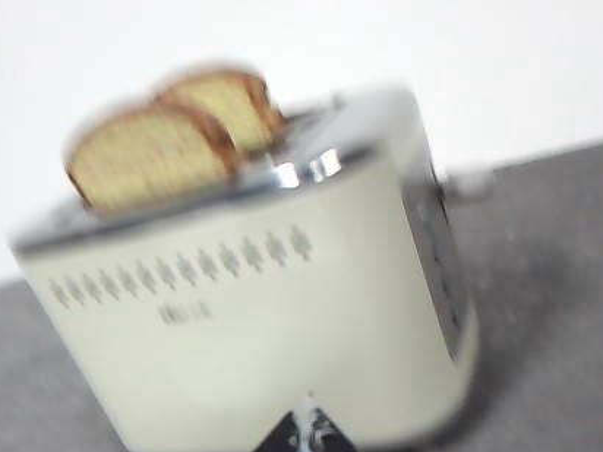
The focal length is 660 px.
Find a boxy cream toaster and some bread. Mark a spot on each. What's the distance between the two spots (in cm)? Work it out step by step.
Boxy cream toaster: at (289, 281), depth ≈ 33.2 cm
Bread: at (158, 149), depth ≈ 34.3 cm
Offset across the image ≈ 9.7 cm
Depth offset = 34.3 − 33.2 = 1.1 cm
Total distance = √(offset across the image² + depth offset²) = √(9.7² + 1.1²) = 9.8 cm
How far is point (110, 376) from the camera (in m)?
0.413
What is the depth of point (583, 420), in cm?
36.5
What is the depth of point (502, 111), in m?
0.729
